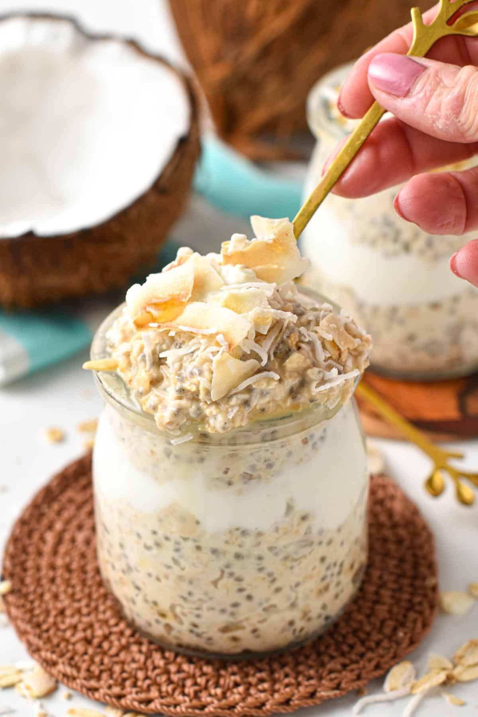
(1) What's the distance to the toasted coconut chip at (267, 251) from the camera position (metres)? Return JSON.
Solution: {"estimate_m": 0.358}
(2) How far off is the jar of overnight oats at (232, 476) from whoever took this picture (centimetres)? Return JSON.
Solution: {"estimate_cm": 35.2}
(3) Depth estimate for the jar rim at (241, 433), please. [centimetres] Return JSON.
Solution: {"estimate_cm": 34.2}
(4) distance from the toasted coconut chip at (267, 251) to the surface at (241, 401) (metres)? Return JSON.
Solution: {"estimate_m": 0.044}
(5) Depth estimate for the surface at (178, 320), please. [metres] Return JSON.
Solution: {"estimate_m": 0.346}
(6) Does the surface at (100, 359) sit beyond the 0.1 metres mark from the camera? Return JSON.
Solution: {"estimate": true}
